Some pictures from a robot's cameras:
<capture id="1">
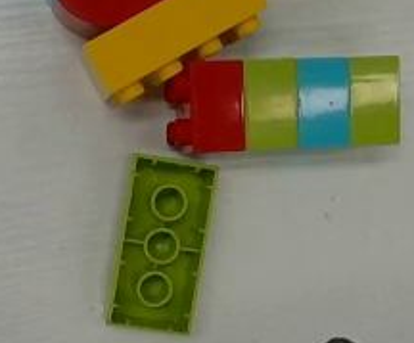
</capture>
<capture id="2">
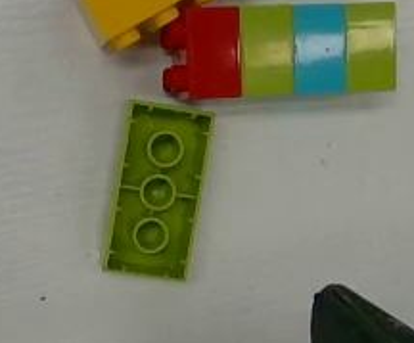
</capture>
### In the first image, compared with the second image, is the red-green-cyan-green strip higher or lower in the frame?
lower

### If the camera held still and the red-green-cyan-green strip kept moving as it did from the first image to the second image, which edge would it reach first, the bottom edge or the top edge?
the top edge

